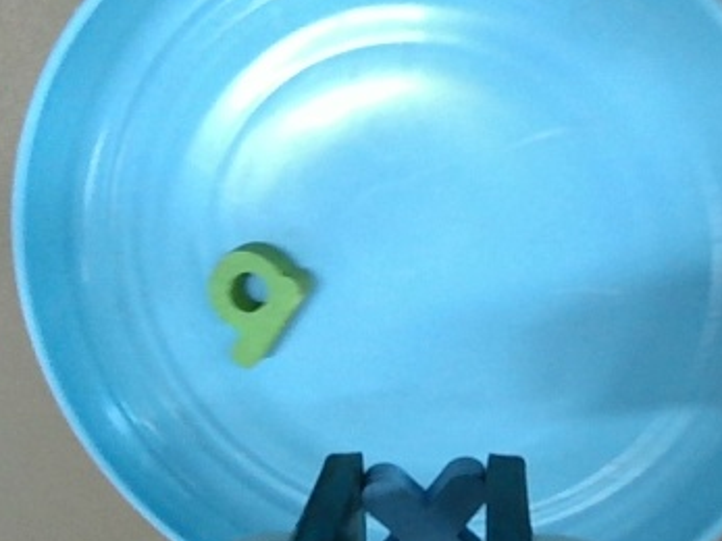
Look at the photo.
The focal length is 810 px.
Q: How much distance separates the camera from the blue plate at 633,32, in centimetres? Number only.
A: 17.6
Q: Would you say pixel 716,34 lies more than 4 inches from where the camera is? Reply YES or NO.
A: YES
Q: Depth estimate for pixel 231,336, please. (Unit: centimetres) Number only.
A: 23.3
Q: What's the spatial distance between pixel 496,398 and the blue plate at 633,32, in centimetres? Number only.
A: 10.3
